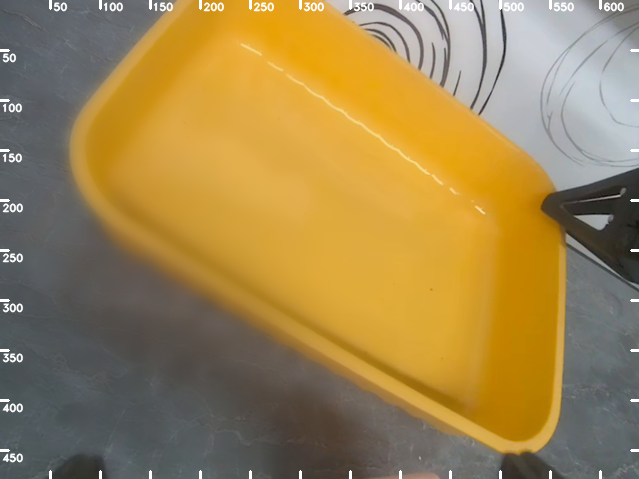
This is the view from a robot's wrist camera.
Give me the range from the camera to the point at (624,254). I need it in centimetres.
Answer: roughly 30.7 cm
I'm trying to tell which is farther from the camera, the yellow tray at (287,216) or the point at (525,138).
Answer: the point at (525,138)
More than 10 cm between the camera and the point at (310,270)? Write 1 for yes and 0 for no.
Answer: 1
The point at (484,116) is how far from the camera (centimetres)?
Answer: roughly 54.3 cm
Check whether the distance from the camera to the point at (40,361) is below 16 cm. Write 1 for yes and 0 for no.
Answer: 0
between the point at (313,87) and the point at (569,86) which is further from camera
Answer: the point at (569,86)
